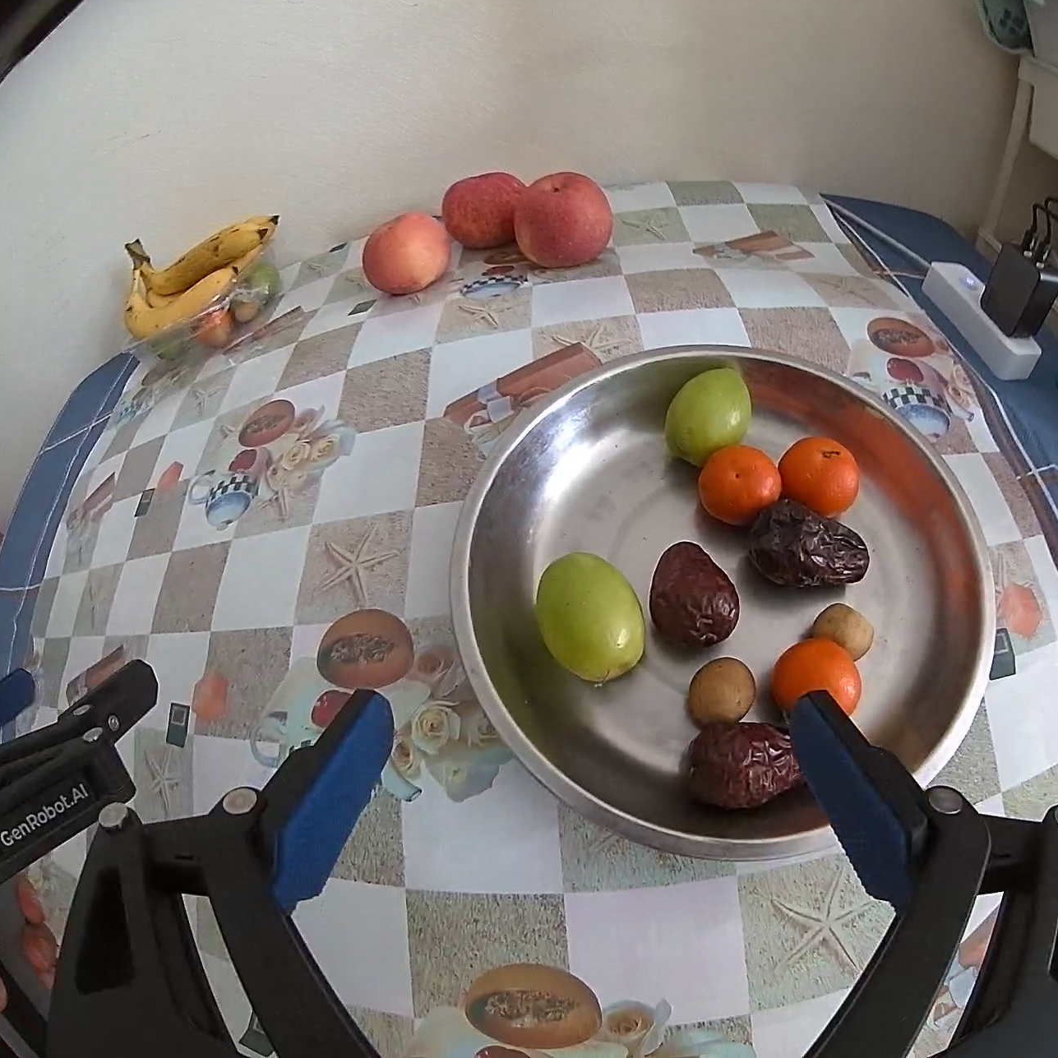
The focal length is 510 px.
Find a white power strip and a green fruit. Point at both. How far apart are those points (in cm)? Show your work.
White power strip: at (953, 288), depth ≈ 27.4 cm
Green fruit: at (588, 607), depth ≈ 17.8 cm
Difference in the image plane ≈ 36.2 cm
Depth difference = 27.4 − 17.8 = 9.6 cm
Total distance = √(difference in the image plane² + depth difference²) = √(36.2² + 9.6²) = 37.5 cm
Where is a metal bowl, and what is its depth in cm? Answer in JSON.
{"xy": [583, 473], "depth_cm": 24.1}
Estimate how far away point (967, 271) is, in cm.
28.1
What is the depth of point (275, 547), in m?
0.25
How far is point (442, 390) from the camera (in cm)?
28.0
